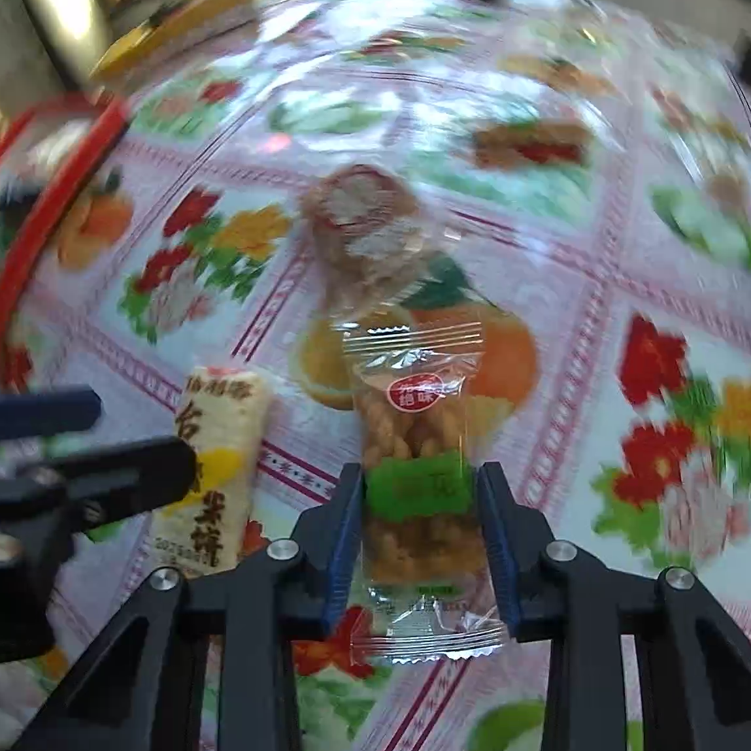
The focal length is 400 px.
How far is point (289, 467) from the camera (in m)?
0.144
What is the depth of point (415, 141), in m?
0.207
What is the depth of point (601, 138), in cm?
20.4
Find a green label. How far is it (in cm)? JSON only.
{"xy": [425, 485], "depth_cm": 12.0}
